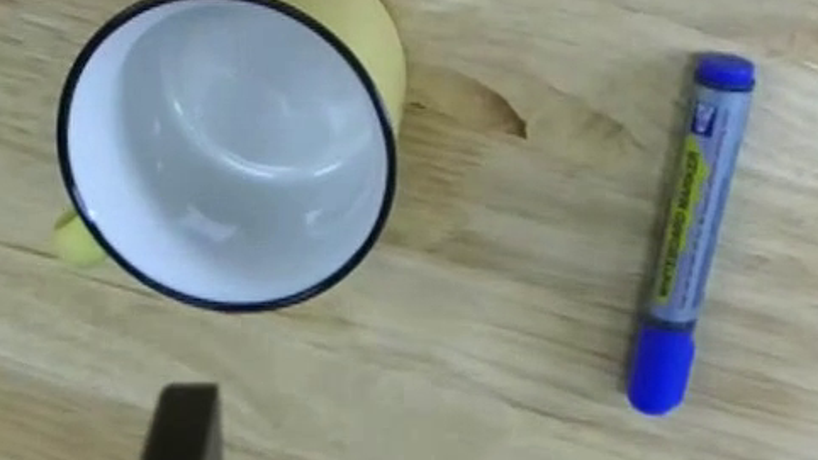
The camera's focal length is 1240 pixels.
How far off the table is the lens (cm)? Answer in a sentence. The camera is 40.3 cm above the table.
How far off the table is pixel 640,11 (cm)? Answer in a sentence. Pixel 640,11 is 0.0 cm above the table.
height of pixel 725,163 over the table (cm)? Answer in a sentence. Relative to the table, the height of pixel 725,163 is 1.6 cm.
